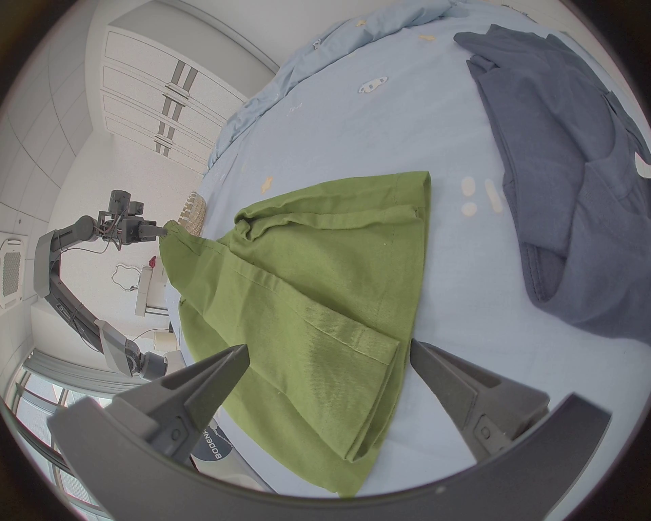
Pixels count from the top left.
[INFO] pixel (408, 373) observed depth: 3.6 in
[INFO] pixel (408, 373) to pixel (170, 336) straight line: 143.4 in
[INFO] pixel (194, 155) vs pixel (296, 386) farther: pixel (194, 155)
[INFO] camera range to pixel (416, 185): 4.1 in
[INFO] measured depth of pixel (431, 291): 3.8 in
